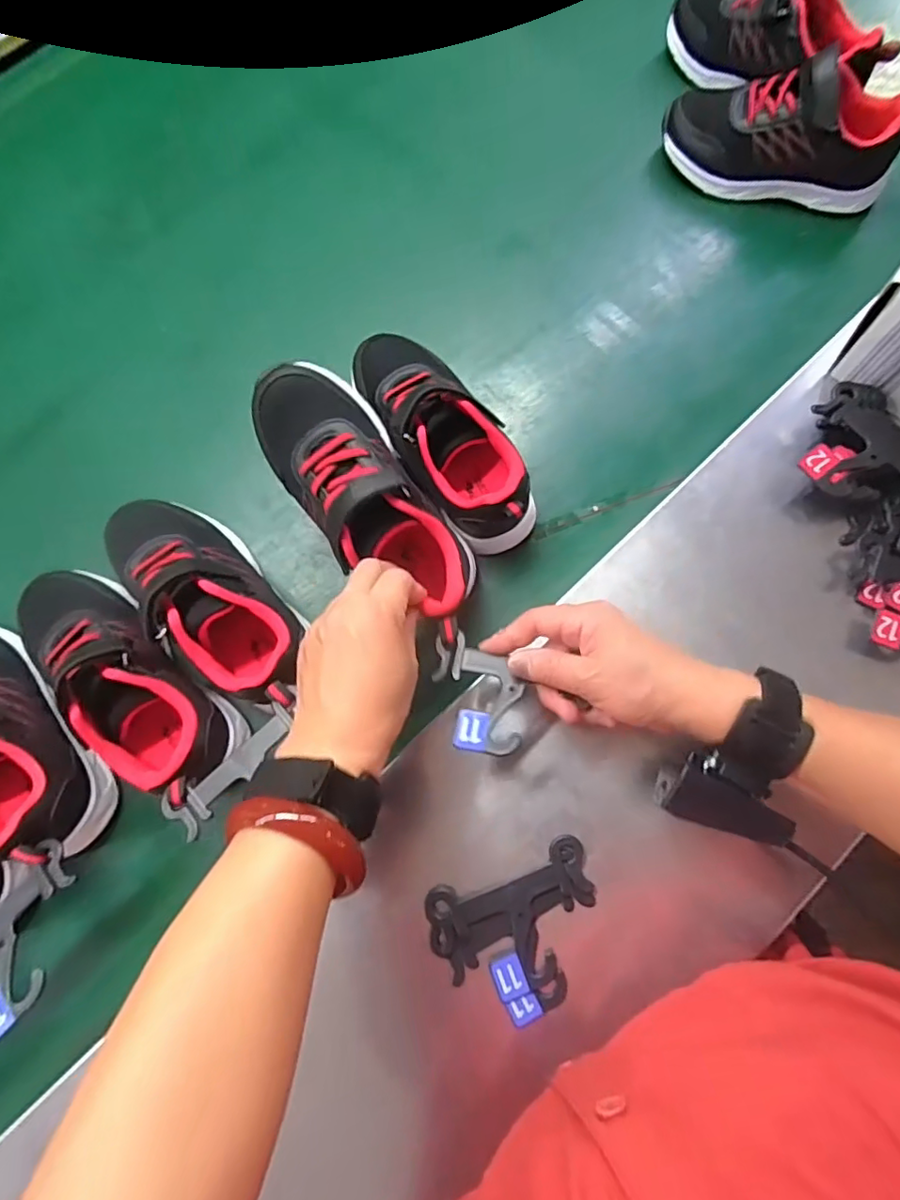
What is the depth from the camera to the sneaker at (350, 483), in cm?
38.0
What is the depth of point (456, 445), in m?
0.38
